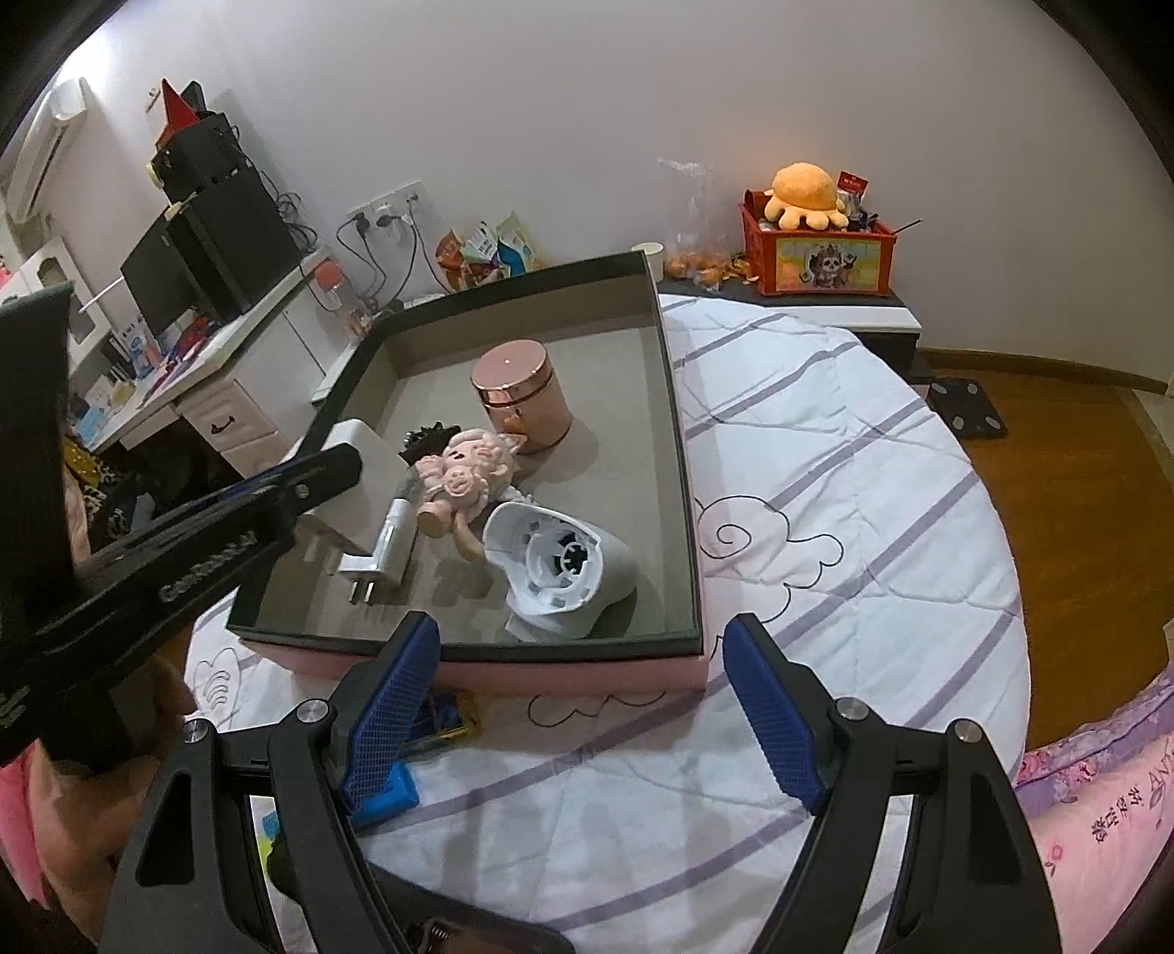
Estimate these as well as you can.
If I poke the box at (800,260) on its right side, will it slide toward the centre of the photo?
yes
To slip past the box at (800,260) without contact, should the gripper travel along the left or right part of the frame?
left
